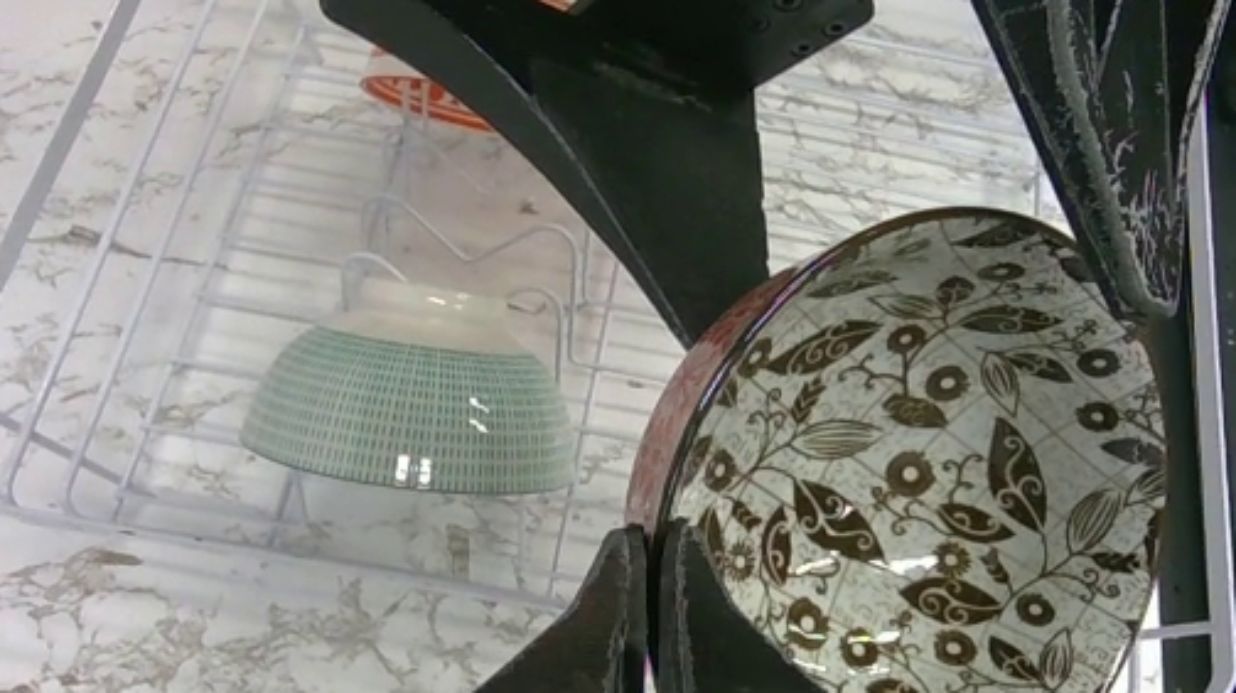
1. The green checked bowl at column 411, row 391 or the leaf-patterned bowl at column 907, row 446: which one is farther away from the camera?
green checked bowl
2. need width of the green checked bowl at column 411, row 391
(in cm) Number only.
9.2
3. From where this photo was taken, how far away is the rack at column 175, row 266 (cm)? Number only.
42.9
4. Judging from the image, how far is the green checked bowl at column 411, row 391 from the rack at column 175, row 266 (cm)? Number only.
21.2
